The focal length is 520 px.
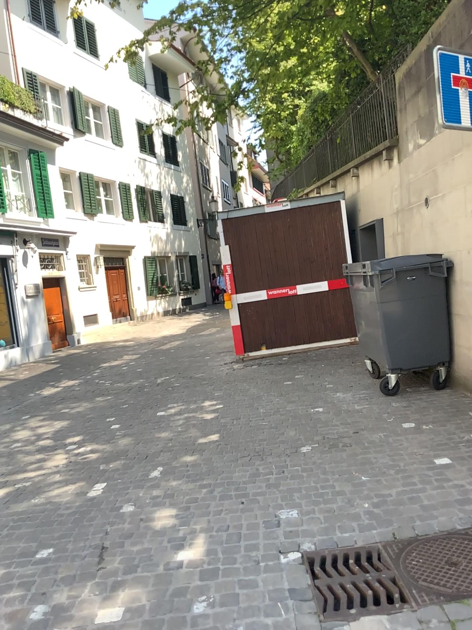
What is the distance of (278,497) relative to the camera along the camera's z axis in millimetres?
3213

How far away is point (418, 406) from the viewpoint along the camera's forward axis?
460cm

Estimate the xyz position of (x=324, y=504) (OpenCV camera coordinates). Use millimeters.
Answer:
(508, 1109, 3041)

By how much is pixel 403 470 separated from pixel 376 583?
1.18 m

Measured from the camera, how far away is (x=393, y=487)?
3.13 m

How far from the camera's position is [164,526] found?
300cm

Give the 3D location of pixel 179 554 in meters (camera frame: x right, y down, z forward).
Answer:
(-0.29, 1.23, 2.68)

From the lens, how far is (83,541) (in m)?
2.95

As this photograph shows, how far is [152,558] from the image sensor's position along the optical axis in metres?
2.67

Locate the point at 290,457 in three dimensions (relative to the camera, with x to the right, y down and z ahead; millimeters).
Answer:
(389, 1058, 3838)

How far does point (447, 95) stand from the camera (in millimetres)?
3723

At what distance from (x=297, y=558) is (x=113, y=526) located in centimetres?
117

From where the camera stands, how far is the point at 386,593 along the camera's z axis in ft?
7.19

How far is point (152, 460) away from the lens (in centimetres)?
419

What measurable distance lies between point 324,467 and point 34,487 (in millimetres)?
2158
